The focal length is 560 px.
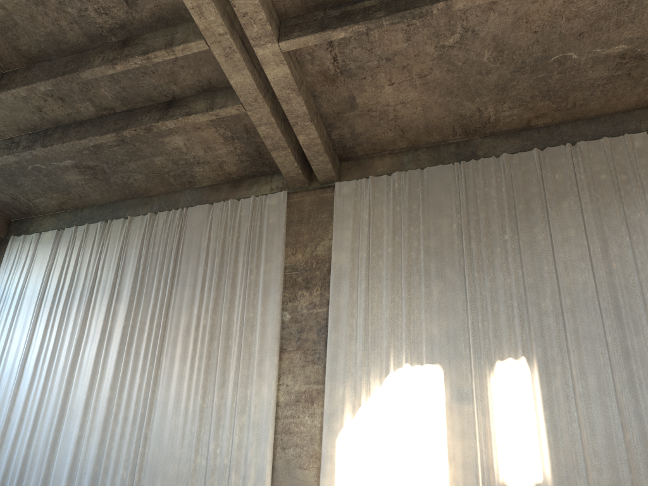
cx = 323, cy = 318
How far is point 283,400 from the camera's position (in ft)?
33.9

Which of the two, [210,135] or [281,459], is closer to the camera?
[281,459]

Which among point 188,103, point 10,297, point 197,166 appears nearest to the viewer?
point 188,103

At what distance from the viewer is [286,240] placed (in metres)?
11.9

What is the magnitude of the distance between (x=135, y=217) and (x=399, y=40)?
7.34 m

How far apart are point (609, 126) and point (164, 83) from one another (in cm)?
850

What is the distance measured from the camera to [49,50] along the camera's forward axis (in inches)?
390

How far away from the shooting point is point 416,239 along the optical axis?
422 inches

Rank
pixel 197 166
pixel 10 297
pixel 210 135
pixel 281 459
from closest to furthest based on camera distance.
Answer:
1. pixel 281 459
2. pixel 210 135
3. pixel 197 166
4. pixel 10 297

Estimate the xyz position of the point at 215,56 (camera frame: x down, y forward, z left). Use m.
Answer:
(-4.35, 9.22, 1.80)

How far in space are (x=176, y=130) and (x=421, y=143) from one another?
5120 millimetres

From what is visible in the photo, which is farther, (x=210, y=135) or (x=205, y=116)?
(x=210, y=135)

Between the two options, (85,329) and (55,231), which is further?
(55,231)

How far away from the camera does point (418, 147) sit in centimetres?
1178

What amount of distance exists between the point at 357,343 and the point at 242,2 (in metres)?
5.81

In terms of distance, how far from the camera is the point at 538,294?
953cm

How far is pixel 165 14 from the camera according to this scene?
917 cm

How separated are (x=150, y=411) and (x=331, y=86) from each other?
23.4 ft

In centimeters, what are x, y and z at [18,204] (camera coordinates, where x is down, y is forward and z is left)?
(-292, 1421, 780)

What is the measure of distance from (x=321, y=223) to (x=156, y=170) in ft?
13.7

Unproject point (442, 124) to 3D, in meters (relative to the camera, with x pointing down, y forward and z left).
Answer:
(-3.89, 11.15, -2.37)

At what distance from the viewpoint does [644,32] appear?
9128mm

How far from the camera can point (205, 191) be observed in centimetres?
1317
